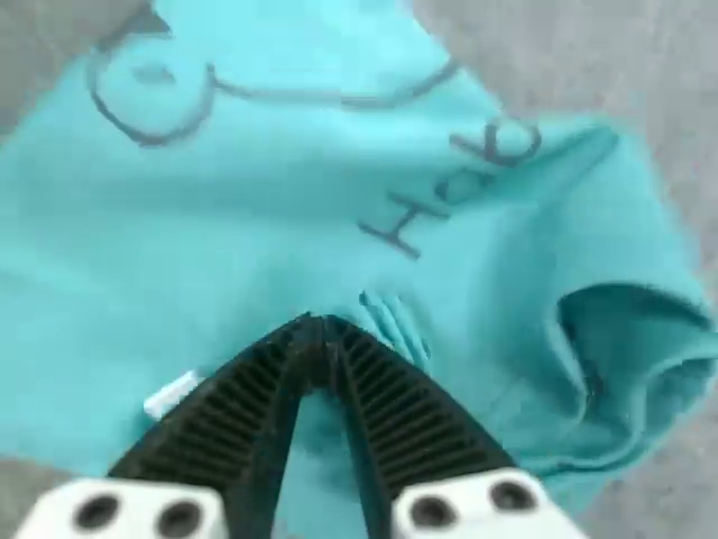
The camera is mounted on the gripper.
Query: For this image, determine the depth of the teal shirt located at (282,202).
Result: 5.3 inches
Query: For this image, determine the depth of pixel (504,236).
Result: 5.5 inches
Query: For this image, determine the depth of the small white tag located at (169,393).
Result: 5.5 inches
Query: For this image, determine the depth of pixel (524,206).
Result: 5.5 inches
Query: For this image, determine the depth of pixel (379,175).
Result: 5.2 inches
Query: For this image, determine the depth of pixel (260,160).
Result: 5.1 inches
